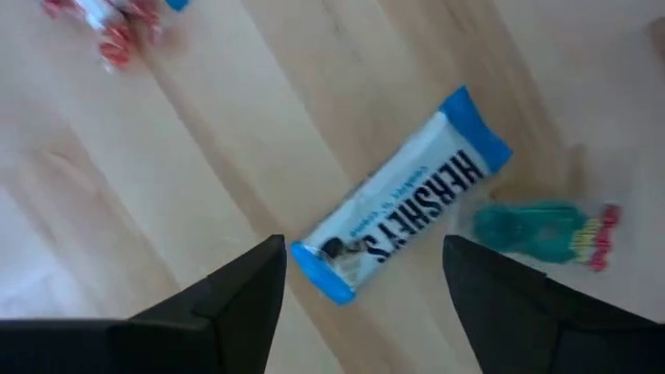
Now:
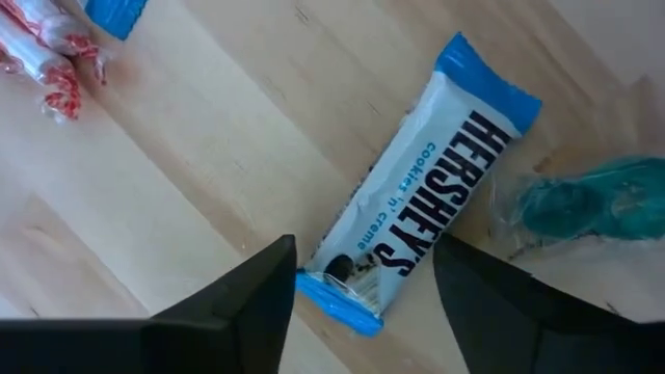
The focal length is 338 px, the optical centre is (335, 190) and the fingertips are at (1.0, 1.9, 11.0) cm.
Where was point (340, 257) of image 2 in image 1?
[334, 240]
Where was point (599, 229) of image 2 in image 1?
[523, 249]
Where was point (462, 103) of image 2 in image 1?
[454, 142]
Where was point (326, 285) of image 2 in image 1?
[318, 259]
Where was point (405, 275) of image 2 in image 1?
[381, 262]
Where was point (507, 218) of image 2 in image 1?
[462, 229]
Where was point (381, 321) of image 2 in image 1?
[354, 294]
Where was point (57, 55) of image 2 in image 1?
[119, 13]
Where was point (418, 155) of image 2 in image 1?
[411, 173]
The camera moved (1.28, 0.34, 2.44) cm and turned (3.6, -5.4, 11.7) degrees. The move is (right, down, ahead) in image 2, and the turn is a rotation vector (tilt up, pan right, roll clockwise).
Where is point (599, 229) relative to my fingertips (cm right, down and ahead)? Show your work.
In image 1: (523, 249)
Lens distortion: small
Corrected for the turn = (523, 249) rotated by (-3.6, 5.4, -11.7) degrees = (580, 230)
Shift in x = 580 − 599 = -19 px
Pixels from centre = 580 − 335 = 245 px
Depth = (focal length × move right − pixels from centre × move ahead) / shift = (338 × 1.28 − 245 × 2.44) / (-19) = (432.64 − 597.8) / (-19) = -165.16 / (-19) = 8.7 cm
Right of the camera = (x − centre x) × depth / focal length = (599 − 335) × 8.7 / 338 = 6.8 cm
Down from the camera = (y − centre y) × depth / focal length = (229 − 190) × 8.7 / 338 = 1.0 cm
Offset = (right, down, depth) − fingertips = (6.8, 1.0, 8.7) − (1.0, 1.9, 11.0) = (5.8, -0.9, -2.3) cm
Would the fingertips close on that exact spot? no
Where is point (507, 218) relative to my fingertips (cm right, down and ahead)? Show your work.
In image 1: (462, 229)
Lens distortion: small
Corrected for the turn = (462, 229) rotated by (-3.6, 5.4, -11.7) degrees = (509, 221)
Shift in y = 221 − 218 = 3 px, too small to triangulate
Estimated depth ≈ 10.2 cm
Right of the camera = (x − centre x) × depth / focal length = (507 − 335) × 10.2 / 338 = 5.2 cm
Down from the camera = (y − centre y) × depth / focal length = (218 − 190) × 10.2 / 338 = 0.8 cm
Offset = (right, down, depth) − fingertips = (5.2, 0.8, 10.2) − (1.0, 1.9, 11.0) = (4.2, -1.1, -0.8) cm
Would the fingertips close on that exact spot? maybe
